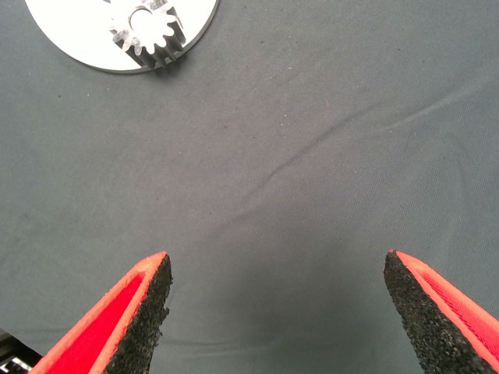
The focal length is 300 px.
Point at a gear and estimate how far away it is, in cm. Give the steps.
Pixel: (146, 25)
Edges: (114, 34), (183, 34)
Span in the image = 183 - 114 = 69 px
True span ≈ 4.2 cm
Distance = focal length · true span / span in the image = 300 · 4.2 / 69 = 18.3 cm
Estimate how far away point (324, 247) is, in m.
0.221
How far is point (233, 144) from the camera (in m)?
0.216
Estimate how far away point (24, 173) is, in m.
0.217
